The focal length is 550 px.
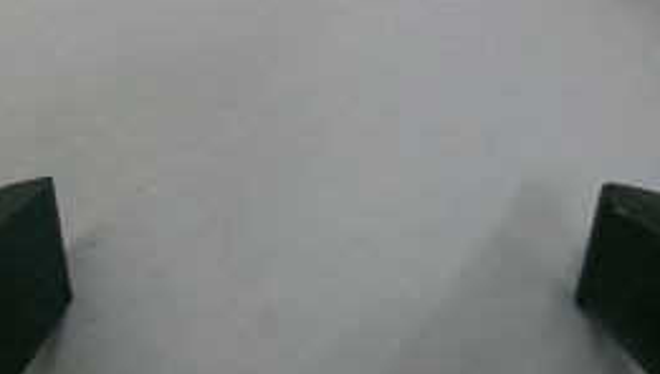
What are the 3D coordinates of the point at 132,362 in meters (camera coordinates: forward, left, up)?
(0.090, 0.034, -0.030)

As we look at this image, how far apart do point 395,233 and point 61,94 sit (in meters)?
0.07

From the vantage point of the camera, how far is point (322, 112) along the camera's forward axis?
0.12m

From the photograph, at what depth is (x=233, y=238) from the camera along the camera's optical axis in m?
0.10

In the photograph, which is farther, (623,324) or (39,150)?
(39,150)

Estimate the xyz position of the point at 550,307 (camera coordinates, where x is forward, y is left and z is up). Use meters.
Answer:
(0.103, -0.040, -0.022)

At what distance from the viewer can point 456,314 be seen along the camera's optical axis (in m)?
0.10

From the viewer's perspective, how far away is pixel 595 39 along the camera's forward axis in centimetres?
13.5

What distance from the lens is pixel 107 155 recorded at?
108mm

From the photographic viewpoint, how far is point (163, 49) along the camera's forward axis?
0.12m

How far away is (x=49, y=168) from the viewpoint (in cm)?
10.5

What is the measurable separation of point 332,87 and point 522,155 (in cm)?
4.2

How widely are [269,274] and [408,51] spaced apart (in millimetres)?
61

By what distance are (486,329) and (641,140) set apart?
0.06 metres

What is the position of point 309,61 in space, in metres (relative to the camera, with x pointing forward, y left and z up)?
(0.124, 0.005, 0.028)

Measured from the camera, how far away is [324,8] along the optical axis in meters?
0.13

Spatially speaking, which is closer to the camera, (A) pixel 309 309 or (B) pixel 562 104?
(A) pixel 309 309

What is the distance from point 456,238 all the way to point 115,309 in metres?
0.07

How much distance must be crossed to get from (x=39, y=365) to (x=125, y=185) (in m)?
0.04

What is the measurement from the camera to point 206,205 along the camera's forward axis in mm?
105

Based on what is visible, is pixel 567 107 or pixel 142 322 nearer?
pixel 142 322
